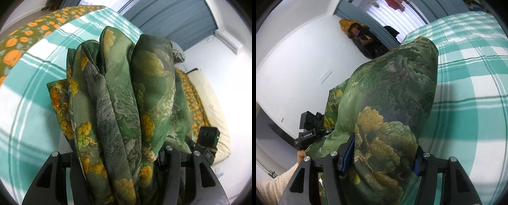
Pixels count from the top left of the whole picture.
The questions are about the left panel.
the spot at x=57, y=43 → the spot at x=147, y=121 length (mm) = 280
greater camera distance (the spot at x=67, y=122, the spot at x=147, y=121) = spot at x=67, y=122
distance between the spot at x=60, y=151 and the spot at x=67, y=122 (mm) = 77
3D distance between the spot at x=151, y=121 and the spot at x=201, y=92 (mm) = 1651
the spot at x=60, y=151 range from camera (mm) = 116
